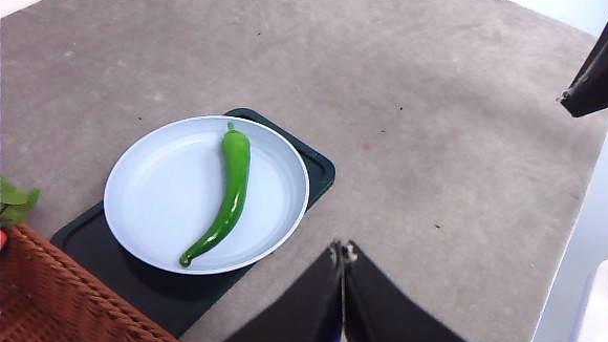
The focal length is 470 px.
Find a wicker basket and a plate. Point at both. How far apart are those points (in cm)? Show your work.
Wicker basket: at (59, 313), depth ≈ 40.1 cm
Plate: at (164, 189), depth ≈ 51.2 cm
Offset in the image plane ≈ 10.8 cm
Depth offset = 51.2 - 40.1 = 11.1 cm
Distance = sqrt(offset in the image plane^2 + depth offset^2) = sqrt(10.8^2 + 11.1^2) = 15.5 cm
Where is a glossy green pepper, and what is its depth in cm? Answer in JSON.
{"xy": [236, 144], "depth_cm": 53.5}
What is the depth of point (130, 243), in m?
0.452
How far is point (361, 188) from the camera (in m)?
0.545
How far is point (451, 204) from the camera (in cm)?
54.5
